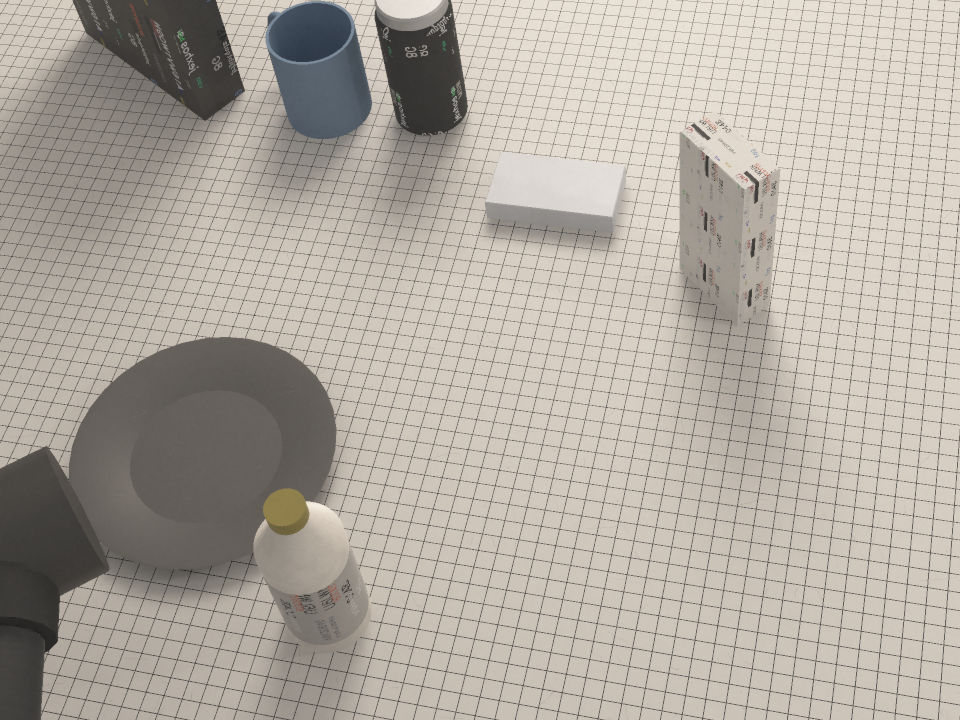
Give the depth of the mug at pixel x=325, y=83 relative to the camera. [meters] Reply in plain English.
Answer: The mug at pixel x=325, y=83 is at a depth of 1.44 m.
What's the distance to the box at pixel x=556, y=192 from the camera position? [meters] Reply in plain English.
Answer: The range from the camera to the box at pixel x=556, y=192 is 1.40 m.
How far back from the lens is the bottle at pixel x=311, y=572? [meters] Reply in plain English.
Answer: Relative to the camera, the bottle at pixel x=311, y=572 sits at a depth of 1.09 m.
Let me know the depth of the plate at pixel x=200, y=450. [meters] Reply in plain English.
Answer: The estimated depth of the plate at pixel x=200, y=450 from the camera is 1.30 m.
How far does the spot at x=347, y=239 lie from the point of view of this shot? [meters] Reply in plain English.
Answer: From the lens, the spot at x=347, y=239 is about 1.42 m away.
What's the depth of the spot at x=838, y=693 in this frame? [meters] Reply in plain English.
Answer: The scene depth at the spot at x=838, y=693 is 1.13 m.
